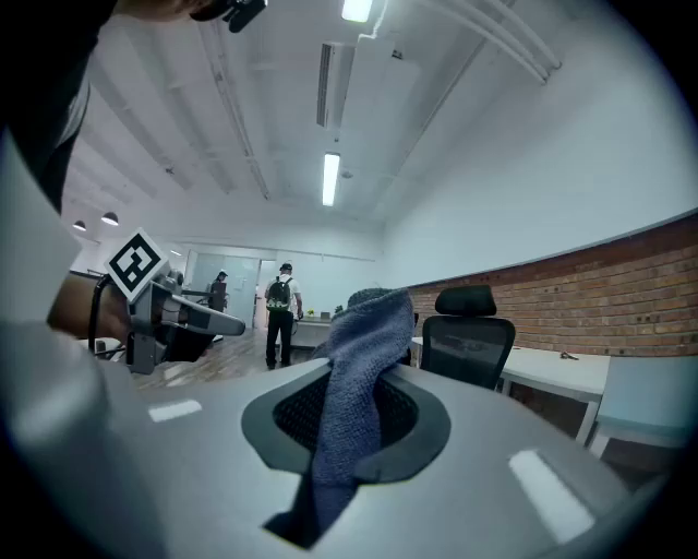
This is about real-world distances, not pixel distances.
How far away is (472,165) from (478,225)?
682mm

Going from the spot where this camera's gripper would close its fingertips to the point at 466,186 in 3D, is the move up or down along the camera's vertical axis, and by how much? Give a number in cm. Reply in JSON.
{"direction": "up", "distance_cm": 105.8}

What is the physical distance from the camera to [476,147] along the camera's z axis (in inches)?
47.19

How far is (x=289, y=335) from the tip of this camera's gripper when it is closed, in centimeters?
250.6

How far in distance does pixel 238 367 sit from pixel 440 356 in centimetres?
255.8

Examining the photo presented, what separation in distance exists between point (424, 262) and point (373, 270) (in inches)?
62.31

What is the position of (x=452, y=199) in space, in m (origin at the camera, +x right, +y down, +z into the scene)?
(1.180, -0.949, 1.663)

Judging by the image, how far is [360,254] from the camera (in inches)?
145.18

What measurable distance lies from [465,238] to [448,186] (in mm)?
748

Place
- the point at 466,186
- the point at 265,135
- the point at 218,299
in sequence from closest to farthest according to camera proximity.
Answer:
the point at 466,186 → the point at 265,135 → the point at 218,299

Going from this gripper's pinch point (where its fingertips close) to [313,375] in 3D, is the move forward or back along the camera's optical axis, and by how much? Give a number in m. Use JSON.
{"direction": "back", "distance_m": 0.027}

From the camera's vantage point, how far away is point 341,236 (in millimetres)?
3665

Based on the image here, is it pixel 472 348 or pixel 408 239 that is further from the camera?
pixel 408 239

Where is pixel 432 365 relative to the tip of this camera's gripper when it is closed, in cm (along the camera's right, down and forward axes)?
(45.8, 43.3, 70.6)

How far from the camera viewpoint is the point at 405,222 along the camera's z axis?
9.319 feet

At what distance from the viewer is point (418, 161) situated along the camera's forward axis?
194.2 cm

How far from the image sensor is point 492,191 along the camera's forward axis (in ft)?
3.665

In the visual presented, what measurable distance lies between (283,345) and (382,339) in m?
2.590

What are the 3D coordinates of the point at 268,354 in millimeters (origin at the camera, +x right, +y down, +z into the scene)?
(-1252, 1124, 2178)

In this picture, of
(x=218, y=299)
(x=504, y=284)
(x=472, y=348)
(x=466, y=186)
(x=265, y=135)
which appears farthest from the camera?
(x=218, y=299)

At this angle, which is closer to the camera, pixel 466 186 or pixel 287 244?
pixel 466 186

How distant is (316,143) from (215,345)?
3986 mm

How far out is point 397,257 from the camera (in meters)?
3.059

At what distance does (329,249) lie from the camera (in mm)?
3585

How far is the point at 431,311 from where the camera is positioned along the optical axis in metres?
2.148

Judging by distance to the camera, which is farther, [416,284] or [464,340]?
[416,284]

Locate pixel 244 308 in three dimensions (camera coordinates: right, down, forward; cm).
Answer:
(-319.4, 86.7, 432.7)
